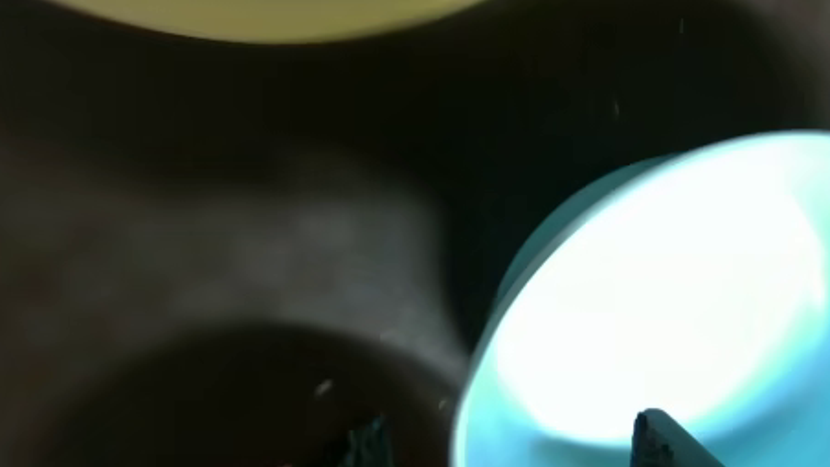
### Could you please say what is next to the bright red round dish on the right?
The dish on the right is light blue, not red.

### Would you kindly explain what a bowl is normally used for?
A bowl is normally used for holding or serving food.

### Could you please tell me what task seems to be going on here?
The gripper seems to be reaching toward or handling some round dishes, though the exact task isn't clear.

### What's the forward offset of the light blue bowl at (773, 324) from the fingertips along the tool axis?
56 millimetres

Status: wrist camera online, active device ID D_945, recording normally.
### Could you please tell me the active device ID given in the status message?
D_945

